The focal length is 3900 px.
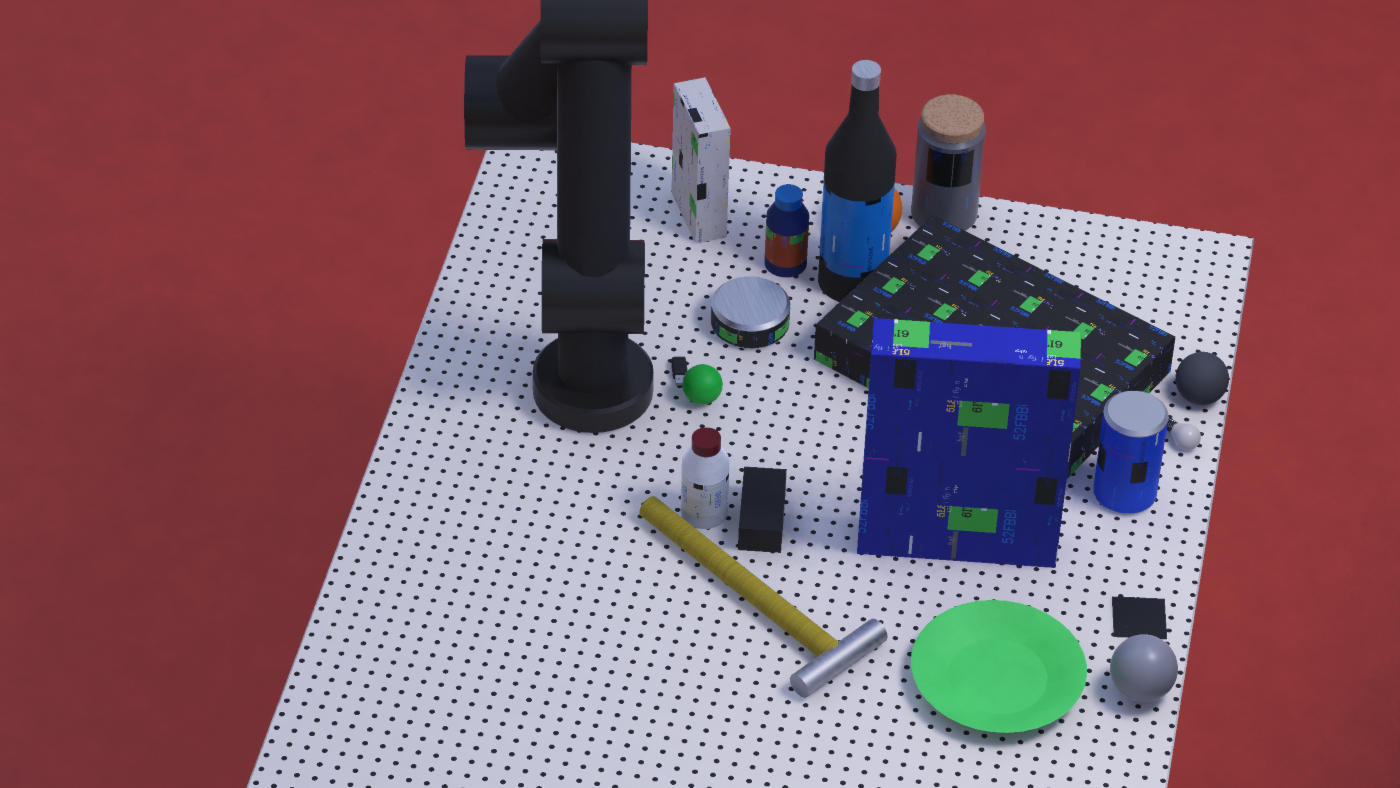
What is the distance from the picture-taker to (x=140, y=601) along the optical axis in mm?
4806

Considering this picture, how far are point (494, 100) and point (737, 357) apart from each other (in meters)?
0.403

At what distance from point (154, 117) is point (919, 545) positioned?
1.862 meters

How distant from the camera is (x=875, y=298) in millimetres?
4175

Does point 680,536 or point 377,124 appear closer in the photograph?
point 680,536

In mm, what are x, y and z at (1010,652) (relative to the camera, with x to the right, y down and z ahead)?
(309, 257, 3886)

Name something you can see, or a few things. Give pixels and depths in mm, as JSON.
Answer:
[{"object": "jar", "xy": [948, 161], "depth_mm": 4244}, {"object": "bottle", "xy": [705, 480], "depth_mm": 3952}]

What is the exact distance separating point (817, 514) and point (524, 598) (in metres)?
0.322

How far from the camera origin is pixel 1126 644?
3.823 metres

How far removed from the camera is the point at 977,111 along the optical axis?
13.935ft

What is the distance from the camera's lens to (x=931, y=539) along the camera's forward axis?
395.8 cm

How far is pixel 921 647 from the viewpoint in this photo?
3.870m

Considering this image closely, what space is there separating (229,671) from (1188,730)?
3.806 ft

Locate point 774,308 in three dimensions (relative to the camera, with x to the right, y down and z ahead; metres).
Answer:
(0.080, -0.092, 4.187)

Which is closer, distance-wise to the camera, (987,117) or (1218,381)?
(1218,381)

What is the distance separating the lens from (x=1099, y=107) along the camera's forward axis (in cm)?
550.8

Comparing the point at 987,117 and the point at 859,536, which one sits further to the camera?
the point at 987,117

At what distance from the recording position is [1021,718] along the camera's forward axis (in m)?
3.817
